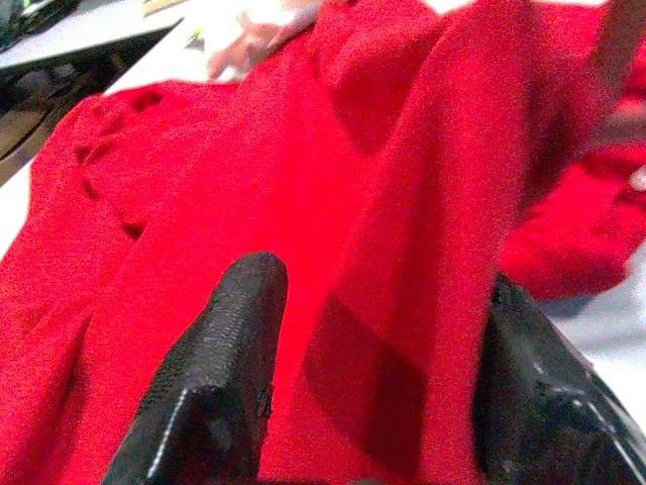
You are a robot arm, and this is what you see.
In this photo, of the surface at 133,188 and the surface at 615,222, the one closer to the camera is the surface at 615,222.
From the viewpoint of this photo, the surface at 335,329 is 10 centimeters away.
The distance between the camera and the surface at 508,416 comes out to 6 centimeters.
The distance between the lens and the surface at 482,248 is 7 centimeters.
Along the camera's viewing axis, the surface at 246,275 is 9 centimeters out.
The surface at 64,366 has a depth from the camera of 20 centimeters.
